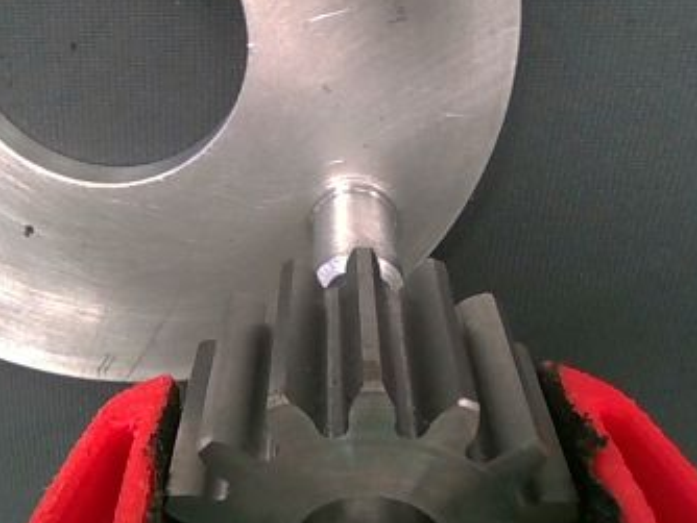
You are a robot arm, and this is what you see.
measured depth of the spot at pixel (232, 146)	135 millimetres
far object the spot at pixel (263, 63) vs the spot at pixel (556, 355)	the spot at pixel (556, 355)
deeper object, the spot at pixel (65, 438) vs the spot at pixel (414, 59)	the spot at pixel (65, 438)
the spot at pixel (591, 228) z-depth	151 millimetres
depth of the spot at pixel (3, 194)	138 millimetres
